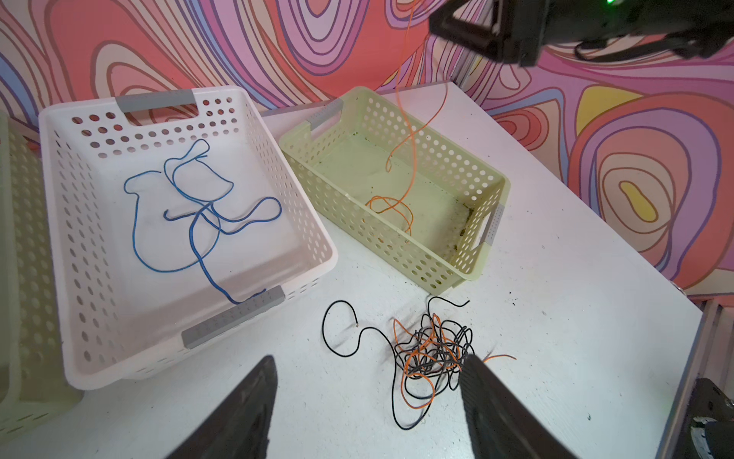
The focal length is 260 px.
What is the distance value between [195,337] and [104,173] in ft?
0.922

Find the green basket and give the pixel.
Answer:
[437,254]

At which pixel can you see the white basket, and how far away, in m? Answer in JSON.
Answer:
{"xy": [79, 238], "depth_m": 0.240}

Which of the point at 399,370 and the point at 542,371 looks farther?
the point at 542,371

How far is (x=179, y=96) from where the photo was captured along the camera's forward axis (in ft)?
1.093

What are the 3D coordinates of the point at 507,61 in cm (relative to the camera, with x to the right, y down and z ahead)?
(11.8, -13.1, 21.9)

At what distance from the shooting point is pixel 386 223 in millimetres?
303

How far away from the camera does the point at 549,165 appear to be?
0.660 m

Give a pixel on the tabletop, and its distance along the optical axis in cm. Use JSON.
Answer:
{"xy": [556, 318], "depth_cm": 39.2}

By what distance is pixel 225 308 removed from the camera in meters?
0.289

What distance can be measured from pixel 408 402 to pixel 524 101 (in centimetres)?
70.7

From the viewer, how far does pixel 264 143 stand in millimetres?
352

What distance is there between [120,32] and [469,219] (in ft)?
1.820

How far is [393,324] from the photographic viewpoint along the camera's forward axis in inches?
12.68

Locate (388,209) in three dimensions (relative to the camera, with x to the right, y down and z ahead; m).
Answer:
(0.032, -0.024, 0.421)

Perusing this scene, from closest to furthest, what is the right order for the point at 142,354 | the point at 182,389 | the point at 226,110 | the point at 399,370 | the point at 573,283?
the point at 142,354 < the point at 182,389 < the point at 399,370 < the point at 226,110 < the point at 573,283

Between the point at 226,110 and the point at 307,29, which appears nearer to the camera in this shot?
the point at 226,110

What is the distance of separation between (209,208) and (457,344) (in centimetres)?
36.5

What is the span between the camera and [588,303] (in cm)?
42.3

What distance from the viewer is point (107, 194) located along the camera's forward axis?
0.318 metres
